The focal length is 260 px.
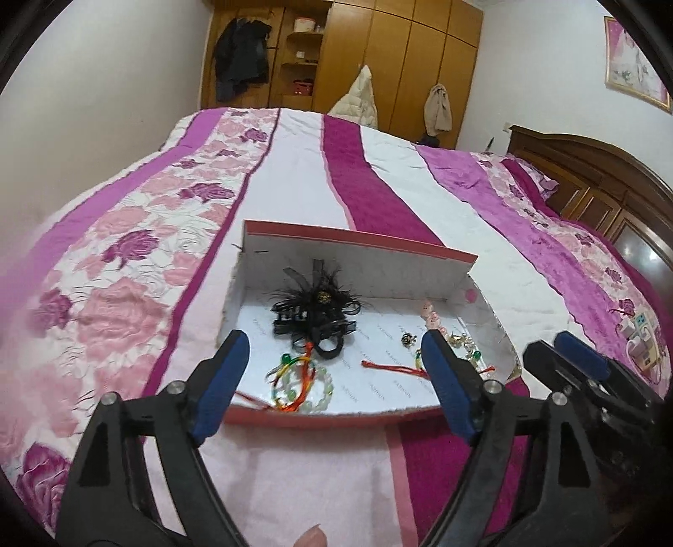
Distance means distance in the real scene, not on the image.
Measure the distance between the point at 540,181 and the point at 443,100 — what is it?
149.3 centimetres

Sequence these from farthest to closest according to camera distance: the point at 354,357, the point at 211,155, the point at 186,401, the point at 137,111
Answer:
the point at 137,111
the point at 211,155
the point at 354,357
the point at 186,401

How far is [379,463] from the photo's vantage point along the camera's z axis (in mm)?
156

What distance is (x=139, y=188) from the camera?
0.450 metres

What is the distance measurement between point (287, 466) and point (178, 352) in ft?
0.457

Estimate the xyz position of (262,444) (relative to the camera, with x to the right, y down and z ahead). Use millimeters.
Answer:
(-52, 132, 155)

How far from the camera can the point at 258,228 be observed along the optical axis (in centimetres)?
23.9

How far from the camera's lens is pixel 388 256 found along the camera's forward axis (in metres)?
0.278

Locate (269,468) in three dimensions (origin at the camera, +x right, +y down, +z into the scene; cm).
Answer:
(-4.5, 14.4, 14.0)

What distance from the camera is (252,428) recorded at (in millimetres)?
163

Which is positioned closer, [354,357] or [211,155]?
[354,357]

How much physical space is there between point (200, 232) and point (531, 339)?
513 millimetres

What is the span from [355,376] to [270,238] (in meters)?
0.154

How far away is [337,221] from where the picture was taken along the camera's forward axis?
45.6cm

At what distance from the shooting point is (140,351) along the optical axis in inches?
7.34

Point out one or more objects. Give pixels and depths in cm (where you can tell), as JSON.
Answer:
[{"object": "box", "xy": [362, 248], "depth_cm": 26.8}, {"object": "bead bracelet", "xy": [309, 389]}, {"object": "black feather clip", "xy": [318, 301], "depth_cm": 23.8}, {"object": "bed", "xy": [295, 177], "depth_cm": 62.8}]

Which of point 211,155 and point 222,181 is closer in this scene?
point 222,181

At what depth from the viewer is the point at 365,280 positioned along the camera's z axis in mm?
299
